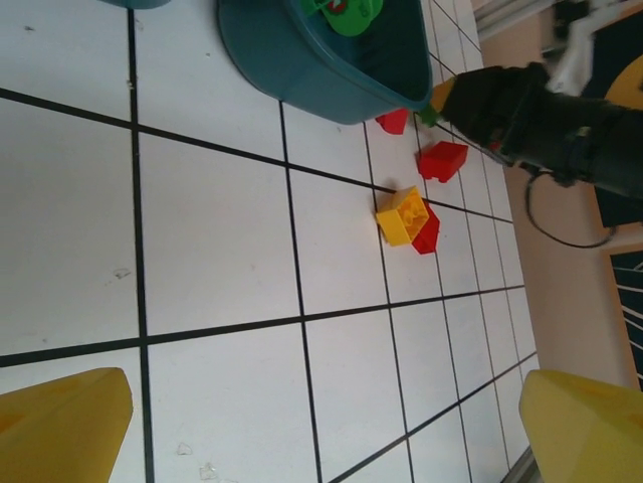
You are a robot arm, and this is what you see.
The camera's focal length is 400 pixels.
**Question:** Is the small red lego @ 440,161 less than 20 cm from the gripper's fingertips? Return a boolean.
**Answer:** False

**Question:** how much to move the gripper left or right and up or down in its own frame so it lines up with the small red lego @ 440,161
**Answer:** Right 11.7 cm, then down 3.0 cm

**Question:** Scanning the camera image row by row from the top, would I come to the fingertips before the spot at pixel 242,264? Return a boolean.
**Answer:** False

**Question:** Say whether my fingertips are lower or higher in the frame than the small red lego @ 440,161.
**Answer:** Lower

